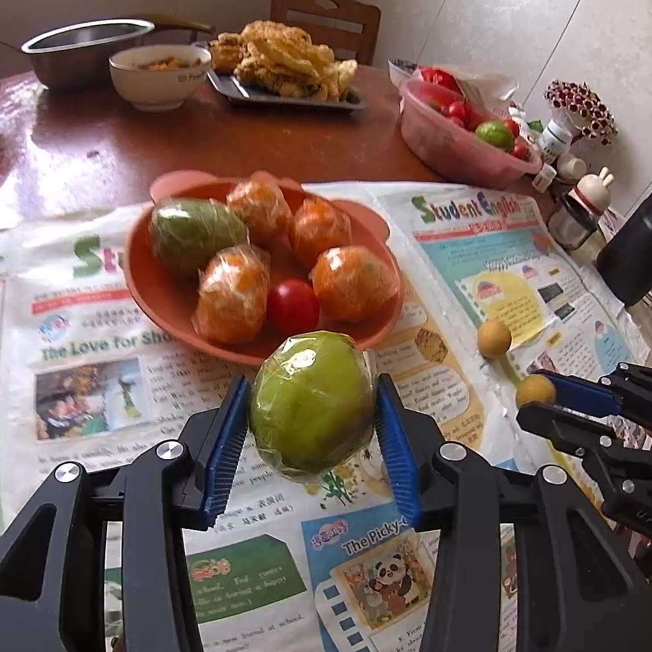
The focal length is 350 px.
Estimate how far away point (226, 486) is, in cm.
8.1
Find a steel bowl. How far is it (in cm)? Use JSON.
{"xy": [69, 57], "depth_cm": 26.0}
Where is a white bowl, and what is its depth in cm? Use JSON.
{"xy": [155, 91], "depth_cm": 28.2}
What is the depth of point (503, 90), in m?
0.404
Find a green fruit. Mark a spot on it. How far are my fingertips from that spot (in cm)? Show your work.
Where the fingertips would meet: pixel (309, 393), depth ≈ 13.1 cm
Green fruit: pixel (311, 409), depth ≈ 9.9 cm
Forward = object depth - fingertip depth = 9.9 - 13.1 = -3.2 cm
Right of the fingertips ≈ 0.1 cm
Down from the fingertips ≈ -0.4 cm
Distance = sqrt(forward^2 + right^2 + down^2) = sqrt((-3.2)^2 + 0.1^2 + (-0.4)^2) = 3.2 cm
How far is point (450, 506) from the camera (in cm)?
6.3
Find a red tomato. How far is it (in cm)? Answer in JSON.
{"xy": [292, 308], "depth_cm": 17.7}
